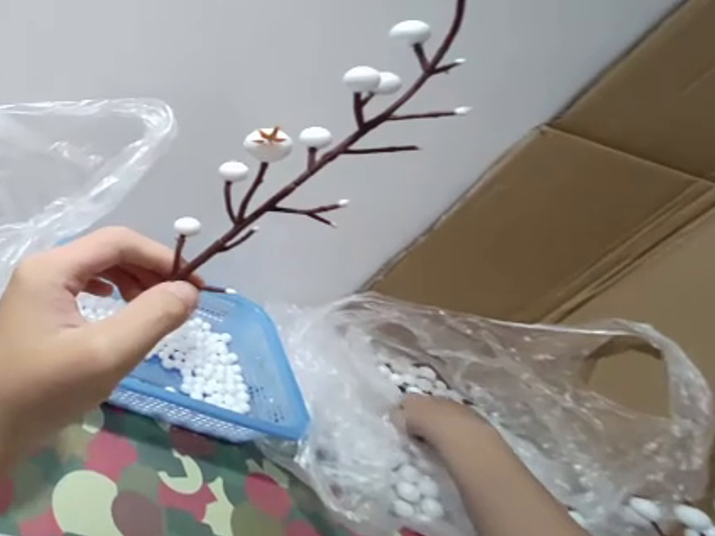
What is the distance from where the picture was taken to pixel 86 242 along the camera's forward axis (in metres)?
0.197

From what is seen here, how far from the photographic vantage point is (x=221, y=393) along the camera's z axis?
571mm

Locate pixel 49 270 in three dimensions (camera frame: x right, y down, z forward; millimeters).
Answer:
(-104, 10, 187)

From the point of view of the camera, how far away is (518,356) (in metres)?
0.715

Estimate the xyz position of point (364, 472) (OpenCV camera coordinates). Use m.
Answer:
(-0.010, 0.204, 0.554)

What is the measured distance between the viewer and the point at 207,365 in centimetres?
59.0

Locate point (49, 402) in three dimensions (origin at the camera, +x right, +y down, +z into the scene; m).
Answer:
(-0.093, 0.064, 0.175)

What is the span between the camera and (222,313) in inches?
25.94

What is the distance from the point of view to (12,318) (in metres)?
0.180

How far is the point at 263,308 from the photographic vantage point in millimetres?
651

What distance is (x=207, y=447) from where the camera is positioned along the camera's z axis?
1.727ft

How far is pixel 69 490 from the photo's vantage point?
400 millimetres
